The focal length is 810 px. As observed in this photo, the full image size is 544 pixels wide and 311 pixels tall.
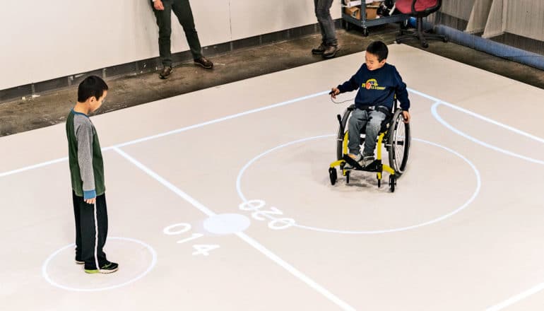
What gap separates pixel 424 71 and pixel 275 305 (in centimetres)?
453

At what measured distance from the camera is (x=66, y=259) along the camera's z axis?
5484 millimetres

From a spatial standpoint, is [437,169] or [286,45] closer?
[437,169]

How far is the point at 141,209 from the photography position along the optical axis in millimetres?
6070

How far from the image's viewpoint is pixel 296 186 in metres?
6.32

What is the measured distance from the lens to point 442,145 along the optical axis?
694 centimetres

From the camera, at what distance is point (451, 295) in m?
4.88

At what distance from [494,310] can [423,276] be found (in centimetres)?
52

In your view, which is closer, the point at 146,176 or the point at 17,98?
the point at 146,176

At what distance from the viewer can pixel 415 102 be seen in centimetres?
788

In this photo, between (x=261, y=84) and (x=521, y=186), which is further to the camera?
(x=261, y=84)

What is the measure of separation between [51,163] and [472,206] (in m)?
3.49

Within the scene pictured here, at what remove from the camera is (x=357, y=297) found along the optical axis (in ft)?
16.1

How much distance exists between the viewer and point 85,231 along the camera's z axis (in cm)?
512

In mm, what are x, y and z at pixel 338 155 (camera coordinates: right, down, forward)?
(499, 3, 6152)

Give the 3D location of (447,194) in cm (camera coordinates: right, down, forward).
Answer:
(131, 29, 609)

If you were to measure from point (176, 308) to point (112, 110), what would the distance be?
3.63 m

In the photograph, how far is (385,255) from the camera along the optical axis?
5.33 meters

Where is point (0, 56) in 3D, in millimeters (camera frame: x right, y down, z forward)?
(-2763, -1002, 8289)

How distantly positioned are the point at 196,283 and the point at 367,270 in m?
1.09

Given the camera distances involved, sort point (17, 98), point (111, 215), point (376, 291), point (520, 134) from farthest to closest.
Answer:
point (17, 98)
point (520, 134)
point (111, 215)
point (376, 291)

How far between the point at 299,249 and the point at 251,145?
180cm

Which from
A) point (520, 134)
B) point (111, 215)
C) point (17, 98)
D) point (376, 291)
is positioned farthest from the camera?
point (17, 98)
